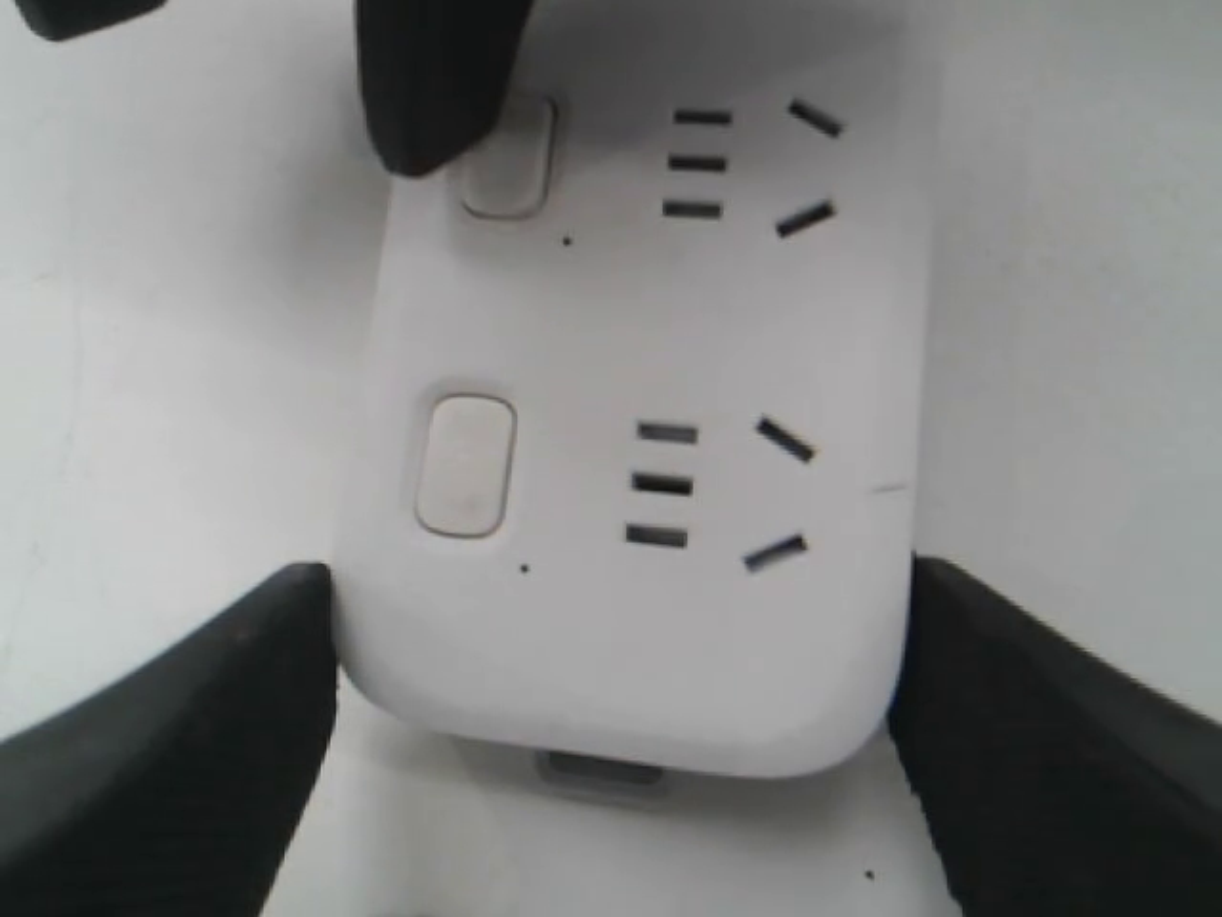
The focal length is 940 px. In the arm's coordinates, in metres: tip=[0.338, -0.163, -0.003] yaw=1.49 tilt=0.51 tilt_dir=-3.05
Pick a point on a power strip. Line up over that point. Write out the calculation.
Power strip: pixel (632, 614)
Spot straight below the gripper: (620, 666)
Error right in the image: about 0.002 m
Error up in the image: about 0.007 m
Image right, in the arm's axes = (cos(yaw), sin(yaw)) = (cos(1.49), sin(1.49)) = (0.081, 0.997)
Image up, in the arm's axes = (-sin(yaw), cos(yaw)) = (-0.997, 0.081)
Move = error right * image right + error up * image up = 0.002 * (0.081, 0.997) + 0.007 * (-0.997, 0.081) = (-0.007, 0.003) m
Goal = tip + move = (0.338, -0.163) + (-0.007, 0.003) = (0.331, -0.160) m
Distance to move = sqrt((-0.007)^2 + 0.003^2) = 0.008 m
Already lined up (within 0.02 m)? 0.008 < 0.02, so yes
